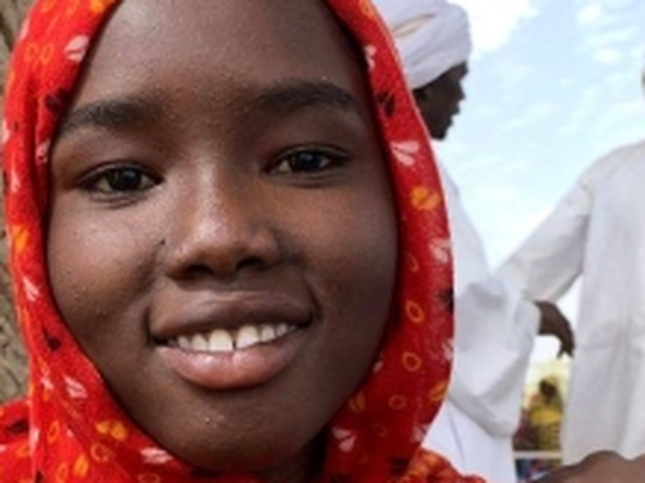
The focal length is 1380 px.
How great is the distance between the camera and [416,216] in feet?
3.72

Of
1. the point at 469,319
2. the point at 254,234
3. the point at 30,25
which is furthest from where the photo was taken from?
the point at 469,319

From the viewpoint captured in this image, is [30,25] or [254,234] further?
[30,25]

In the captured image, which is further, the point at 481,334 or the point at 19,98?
the point at 481,334

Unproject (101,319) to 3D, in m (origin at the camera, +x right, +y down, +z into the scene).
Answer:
(-0.17, 0.06, 1.05)

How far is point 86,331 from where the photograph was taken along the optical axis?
106 cm

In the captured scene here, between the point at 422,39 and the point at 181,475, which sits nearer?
the point at 181,475

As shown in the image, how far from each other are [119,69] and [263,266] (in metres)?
0.19

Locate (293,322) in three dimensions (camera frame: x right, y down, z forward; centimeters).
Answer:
(-2, 6, 104)

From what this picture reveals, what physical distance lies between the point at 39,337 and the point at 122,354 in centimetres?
8

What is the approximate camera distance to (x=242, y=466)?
1050 millimetres

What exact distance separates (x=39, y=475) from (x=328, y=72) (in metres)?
0.41

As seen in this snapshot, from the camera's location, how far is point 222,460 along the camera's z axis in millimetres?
1039

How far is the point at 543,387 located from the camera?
10128 millimetres

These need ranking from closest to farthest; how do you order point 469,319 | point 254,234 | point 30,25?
point 254,234 < point 30,25 < point 469,319

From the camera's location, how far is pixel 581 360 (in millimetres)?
4668

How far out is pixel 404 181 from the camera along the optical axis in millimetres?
1135

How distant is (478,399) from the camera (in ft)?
11.3

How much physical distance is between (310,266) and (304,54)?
6.7 inches

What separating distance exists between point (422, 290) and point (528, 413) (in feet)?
29.1

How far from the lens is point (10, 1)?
7.04 ft

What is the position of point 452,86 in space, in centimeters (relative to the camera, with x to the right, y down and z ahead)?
(37, -44, 396)

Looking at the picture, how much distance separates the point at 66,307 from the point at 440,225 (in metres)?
0.31
